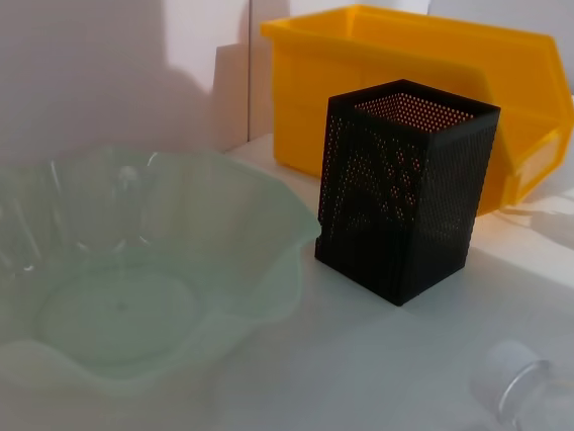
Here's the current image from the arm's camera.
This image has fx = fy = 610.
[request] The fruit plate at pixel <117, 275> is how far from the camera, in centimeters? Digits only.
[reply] 38.0
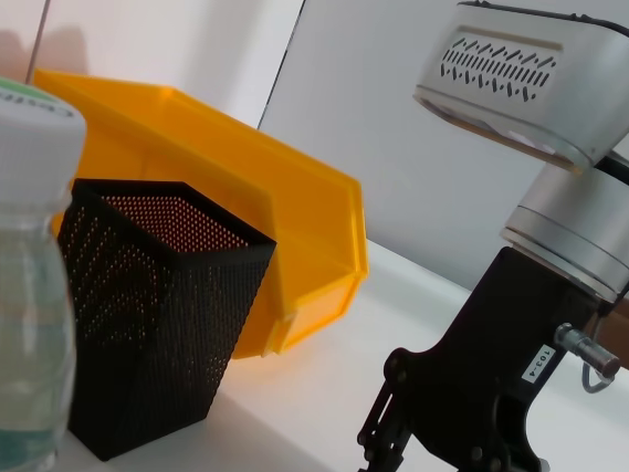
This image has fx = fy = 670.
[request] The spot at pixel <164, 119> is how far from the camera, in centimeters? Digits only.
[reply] 54.3
